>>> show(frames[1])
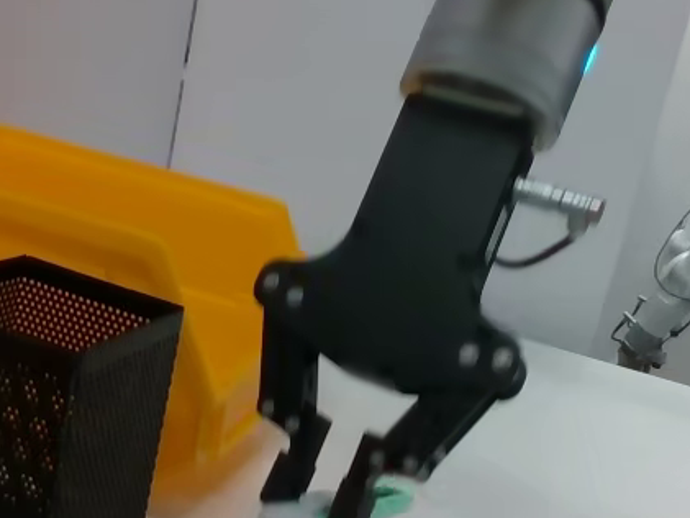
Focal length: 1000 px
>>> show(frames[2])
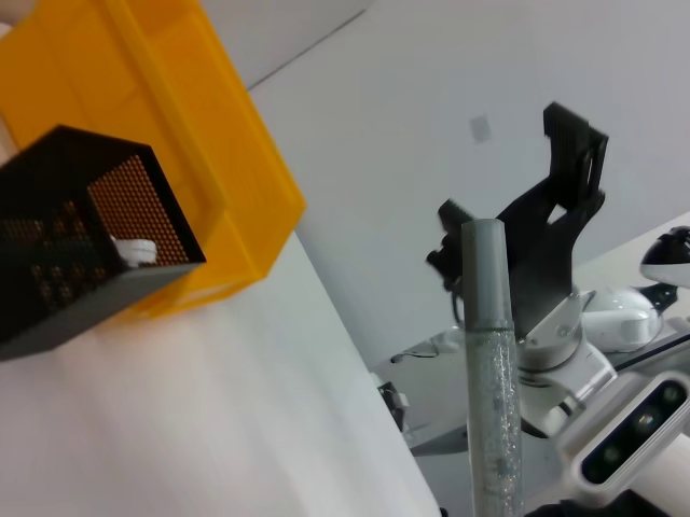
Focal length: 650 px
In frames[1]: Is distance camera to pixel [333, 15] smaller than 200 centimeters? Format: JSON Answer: {"value": true}
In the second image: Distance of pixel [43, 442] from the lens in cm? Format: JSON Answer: {"value_cm": 33.8}
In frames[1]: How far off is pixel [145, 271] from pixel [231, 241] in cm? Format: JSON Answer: {"value_cm": 12.9}
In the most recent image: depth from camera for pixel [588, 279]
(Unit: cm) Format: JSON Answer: {"value_cm": 234.2}
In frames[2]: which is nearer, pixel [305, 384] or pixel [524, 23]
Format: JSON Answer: {"value": "pixel [305, 384]"}
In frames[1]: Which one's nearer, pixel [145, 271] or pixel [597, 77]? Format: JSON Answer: {"value": "pixel [145, 271]"}
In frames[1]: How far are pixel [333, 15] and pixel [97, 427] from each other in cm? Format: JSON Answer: {"value_cm": 58.9}
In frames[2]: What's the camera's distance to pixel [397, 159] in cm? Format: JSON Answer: {"value_cm": 82.6}
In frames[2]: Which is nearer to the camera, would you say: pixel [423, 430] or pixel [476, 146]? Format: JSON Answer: {"value": "pixel [476, 146]"}
